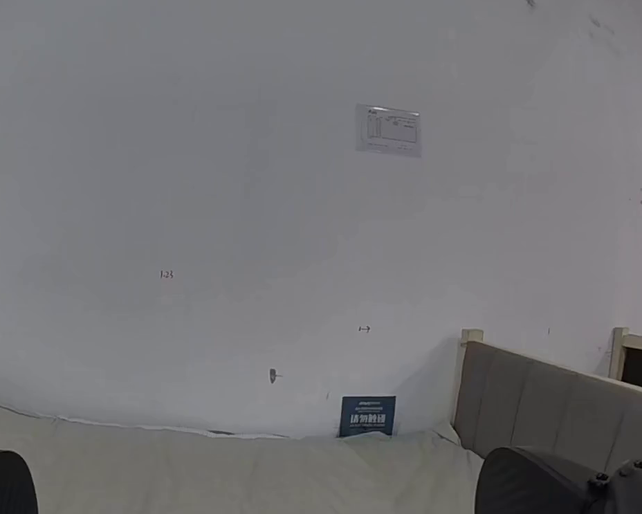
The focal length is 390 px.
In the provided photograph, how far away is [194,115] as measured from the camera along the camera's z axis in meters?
1.141

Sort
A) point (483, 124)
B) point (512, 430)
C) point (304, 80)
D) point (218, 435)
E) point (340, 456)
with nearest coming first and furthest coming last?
point (512, 430)
point (340, 456)
point (218, 435)
point (304, 80)
point (483, 124)

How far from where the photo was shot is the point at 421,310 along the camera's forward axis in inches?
48.74

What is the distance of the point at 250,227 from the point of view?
1157mm

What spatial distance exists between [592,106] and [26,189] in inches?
89.77

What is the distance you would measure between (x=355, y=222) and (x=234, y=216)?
14.54 inches

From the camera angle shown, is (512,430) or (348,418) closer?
(512,430)

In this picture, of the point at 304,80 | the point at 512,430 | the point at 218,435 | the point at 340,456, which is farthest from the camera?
the point at 304,80

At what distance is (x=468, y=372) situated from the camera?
3.664 ft

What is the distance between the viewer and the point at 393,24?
50.36 inches

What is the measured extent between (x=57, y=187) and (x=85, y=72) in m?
0.418

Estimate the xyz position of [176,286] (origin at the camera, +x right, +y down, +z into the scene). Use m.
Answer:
(-0.429, 0.089, 1.108)

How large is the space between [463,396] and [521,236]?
0.608 meters

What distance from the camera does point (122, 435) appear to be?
90.9 cm

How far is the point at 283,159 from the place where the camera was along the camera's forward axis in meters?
1.185

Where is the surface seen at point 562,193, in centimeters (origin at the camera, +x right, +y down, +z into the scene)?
(96.1, -24.7, 136.9)

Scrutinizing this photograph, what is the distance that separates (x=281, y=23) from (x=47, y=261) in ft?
3.683

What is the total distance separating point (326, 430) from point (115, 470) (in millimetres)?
657

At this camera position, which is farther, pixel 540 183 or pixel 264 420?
pixel 540 183

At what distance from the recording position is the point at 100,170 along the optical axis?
1.081 meters

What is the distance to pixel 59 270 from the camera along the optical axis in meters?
1.042

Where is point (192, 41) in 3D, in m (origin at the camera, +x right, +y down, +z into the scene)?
(-0.411, -0.733, 1.149)
